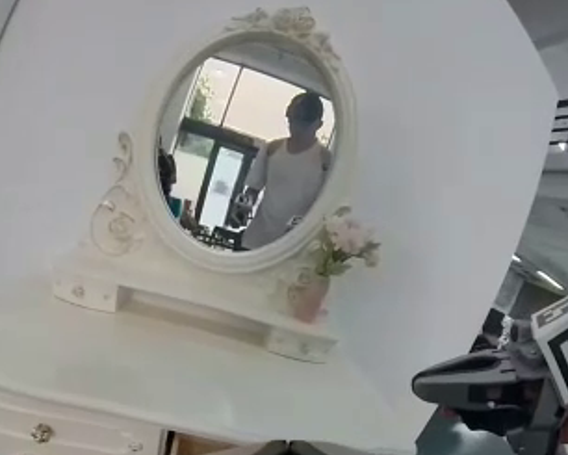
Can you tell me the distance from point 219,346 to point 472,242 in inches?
34.71

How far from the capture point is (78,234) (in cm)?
65.8

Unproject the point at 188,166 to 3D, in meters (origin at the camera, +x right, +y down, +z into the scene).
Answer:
(-0.242, -0.163, 0.723)

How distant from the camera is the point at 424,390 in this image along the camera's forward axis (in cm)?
22.7

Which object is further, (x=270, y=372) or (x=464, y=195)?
(x=464, y=195)

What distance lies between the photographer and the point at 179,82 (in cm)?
67.6

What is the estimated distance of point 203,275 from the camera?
2.353 feet

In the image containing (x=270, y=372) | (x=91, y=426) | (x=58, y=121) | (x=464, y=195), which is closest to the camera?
(x=91, y=426)

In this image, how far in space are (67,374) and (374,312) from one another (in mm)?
802

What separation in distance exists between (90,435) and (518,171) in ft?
4.699

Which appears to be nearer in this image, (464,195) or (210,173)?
(210,173)

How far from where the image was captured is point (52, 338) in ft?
1.345

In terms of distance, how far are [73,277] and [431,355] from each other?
115.2 cm

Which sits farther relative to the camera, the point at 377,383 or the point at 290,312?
the point at 377,383

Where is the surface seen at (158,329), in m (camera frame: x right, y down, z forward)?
(-0.293, 0.223, 0.585)

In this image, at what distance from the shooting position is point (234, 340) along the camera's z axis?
2.135ft

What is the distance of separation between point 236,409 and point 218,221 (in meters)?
0.478

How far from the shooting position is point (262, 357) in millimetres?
613

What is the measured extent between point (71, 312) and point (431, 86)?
1.120 m

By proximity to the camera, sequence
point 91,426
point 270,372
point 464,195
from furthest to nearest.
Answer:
point 464,195
point 270,372
point 91,426

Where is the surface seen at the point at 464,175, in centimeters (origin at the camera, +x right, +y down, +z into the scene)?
(57.5, -19.4, 83.8)

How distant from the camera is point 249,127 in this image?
2.435 feet

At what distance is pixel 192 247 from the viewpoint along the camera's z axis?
2.324ft
